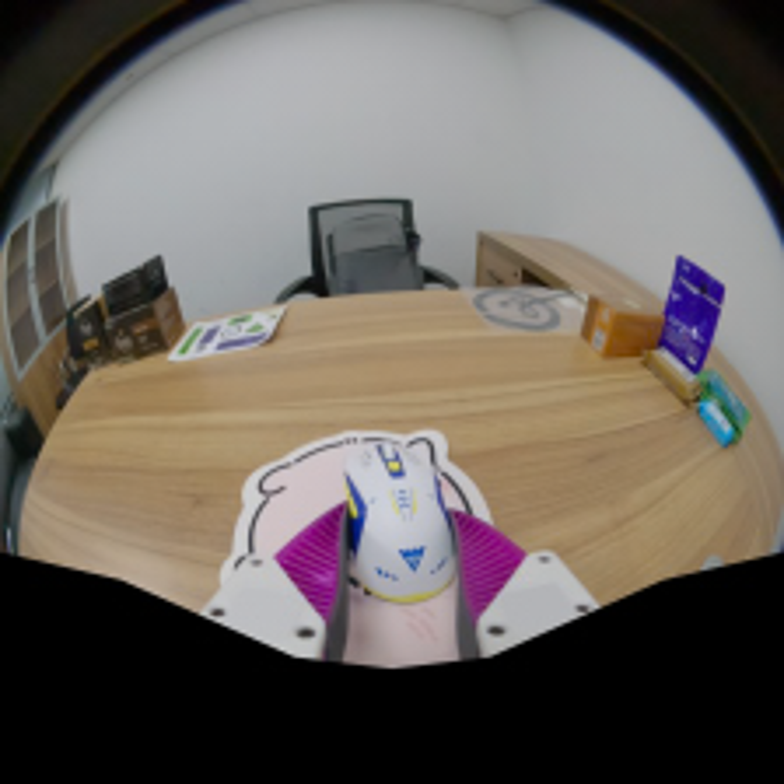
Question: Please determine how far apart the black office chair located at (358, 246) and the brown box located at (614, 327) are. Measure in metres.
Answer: 0.918 m

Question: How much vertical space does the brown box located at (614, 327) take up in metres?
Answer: 0.078 m

